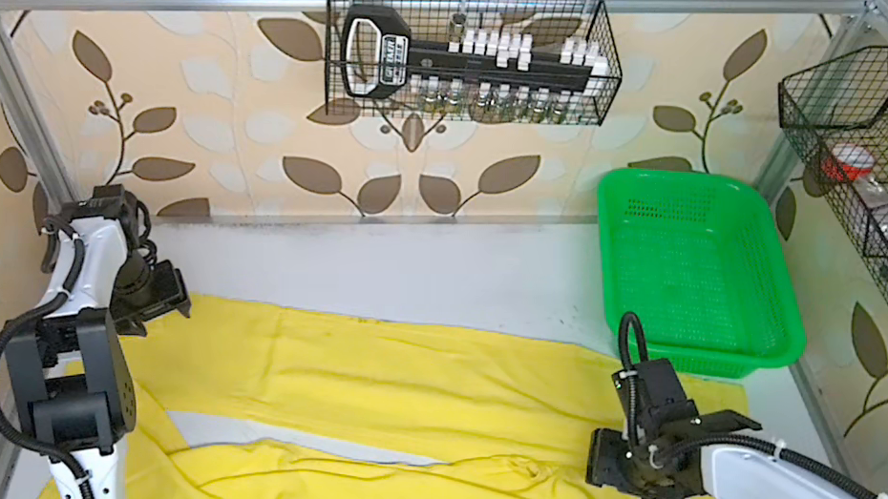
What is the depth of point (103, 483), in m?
0.650
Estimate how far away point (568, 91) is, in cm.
87.3
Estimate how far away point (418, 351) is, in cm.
104.8
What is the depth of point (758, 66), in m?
1.031
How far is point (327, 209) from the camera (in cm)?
124.8
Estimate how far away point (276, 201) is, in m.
1.237
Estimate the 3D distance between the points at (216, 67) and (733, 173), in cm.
85.7
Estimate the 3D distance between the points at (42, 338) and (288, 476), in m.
0.385
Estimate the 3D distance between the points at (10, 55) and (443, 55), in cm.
63.1
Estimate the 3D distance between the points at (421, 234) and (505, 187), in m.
0.165
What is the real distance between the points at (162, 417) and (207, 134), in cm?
45.2
